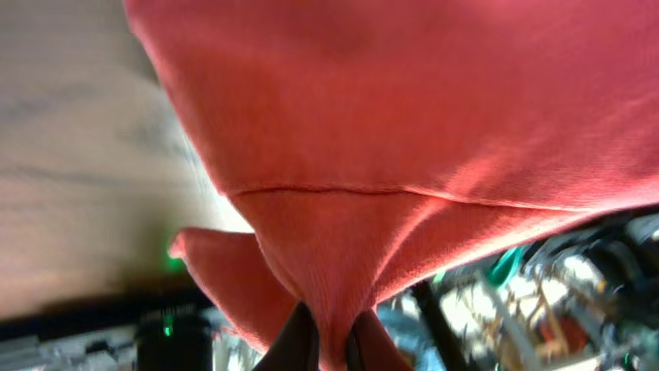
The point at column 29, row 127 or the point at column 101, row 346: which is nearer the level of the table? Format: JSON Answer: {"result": "point at column 29, row 127"}
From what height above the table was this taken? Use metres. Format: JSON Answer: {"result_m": 0.172}
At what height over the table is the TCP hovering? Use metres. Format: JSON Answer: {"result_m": 0.133}
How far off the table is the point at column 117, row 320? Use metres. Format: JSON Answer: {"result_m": 0.018}
